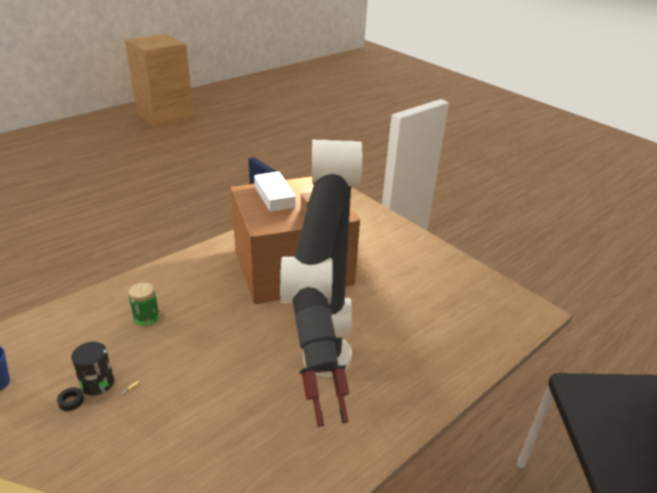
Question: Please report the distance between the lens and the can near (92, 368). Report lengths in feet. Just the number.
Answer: 4.2

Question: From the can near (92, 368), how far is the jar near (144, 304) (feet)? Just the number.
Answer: 0.8

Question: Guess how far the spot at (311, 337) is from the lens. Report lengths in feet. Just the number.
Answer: 3.5

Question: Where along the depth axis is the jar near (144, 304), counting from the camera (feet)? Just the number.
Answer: 4.8

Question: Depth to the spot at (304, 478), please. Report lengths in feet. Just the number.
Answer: 3.8

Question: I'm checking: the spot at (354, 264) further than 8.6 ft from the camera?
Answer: No

